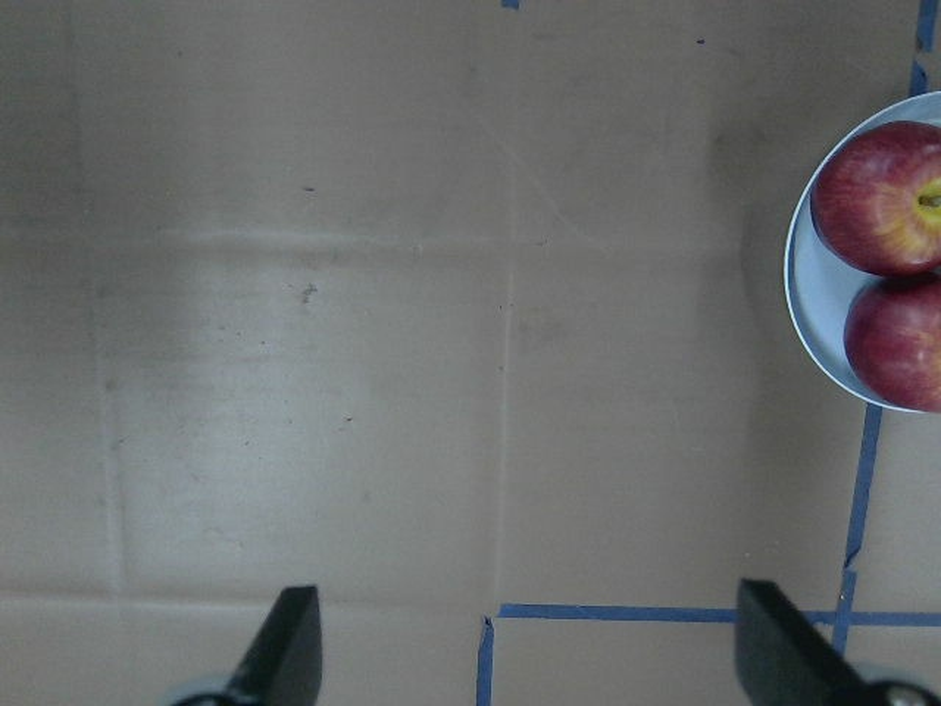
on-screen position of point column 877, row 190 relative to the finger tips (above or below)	above
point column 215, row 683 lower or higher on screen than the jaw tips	lower
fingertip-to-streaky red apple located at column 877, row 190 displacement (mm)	right by 181 / up by 119 / forward by 183
